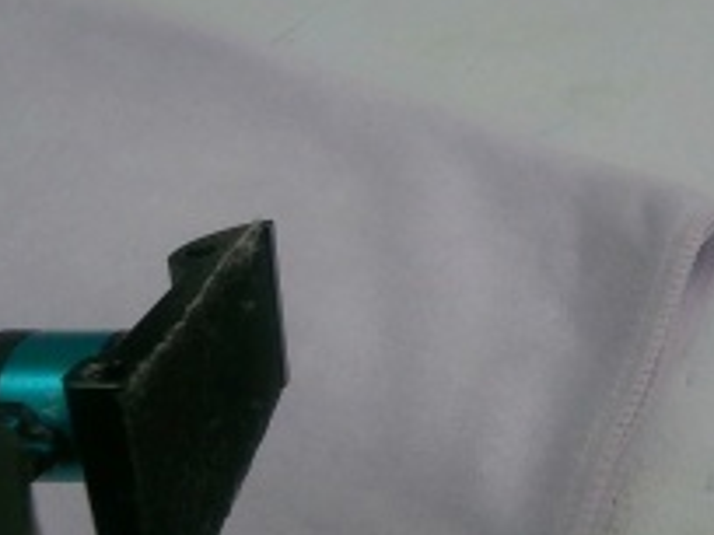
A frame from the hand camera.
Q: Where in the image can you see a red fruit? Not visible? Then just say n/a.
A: n/a
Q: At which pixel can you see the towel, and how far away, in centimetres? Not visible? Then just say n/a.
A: column 673, row 326, 19.4 cm
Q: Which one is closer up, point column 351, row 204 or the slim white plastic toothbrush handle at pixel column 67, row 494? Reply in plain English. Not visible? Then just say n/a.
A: n/a
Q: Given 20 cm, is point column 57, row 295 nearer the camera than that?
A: no
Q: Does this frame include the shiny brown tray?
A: no
